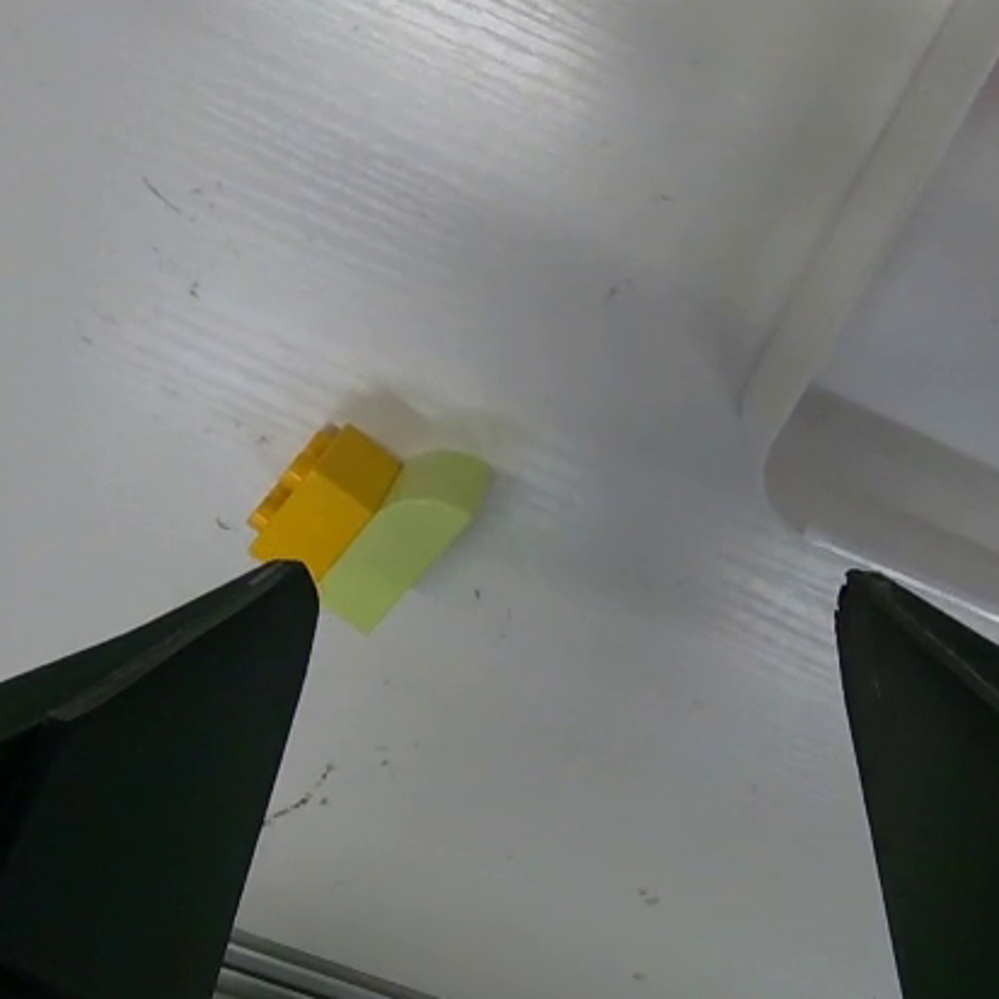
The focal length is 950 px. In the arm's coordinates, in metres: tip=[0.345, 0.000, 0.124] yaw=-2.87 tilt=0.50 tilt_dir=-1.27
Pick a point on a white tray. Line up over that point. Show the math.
White tray: at (927, 410)
Going straight down, the gripper lands at: (587, 385)
Offset right in the picture ≈ 0.090 m
Offset up in the picture ≈ -0.004 m
Picture right, in the arm's axes = (cos(yaw), sin(yaw)) = (cos(-2.87), sin(-2.87)) = (-0.963, -0.268)
Picture up, in the arm's axes = (-sin(yaw), cos(yaw)) = (0.268, -0.963)
Move = offset right × picture right + offset up × picture up = 0.090 × (-0.963, -0.268) + (-0.004) × (0.268, -0.963) = (-0.088, -0.020) m
Target = tip + move = (0.345, 0.000) + (-0.088, -0.020) = (0.257, -0.020) m
Distance to move = √((-0.088)² + (-0.020)²) = 0.090 m
Lined up already (within 0.02 m)? 0.090 ≥ 0.02, so no
